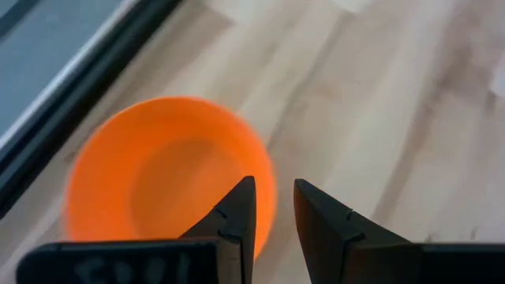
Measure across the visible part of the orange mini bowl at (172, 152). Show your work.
True size ≈ 11.4 cm
Edge pixels: (75, 164), (274, 182)
Size in pixels = √((274 - 75)² + (182 - 164)²) = 200 px
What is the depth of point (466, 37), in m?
0.233
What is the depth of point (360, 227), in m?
0.065
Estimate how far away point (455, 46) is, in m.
0.231
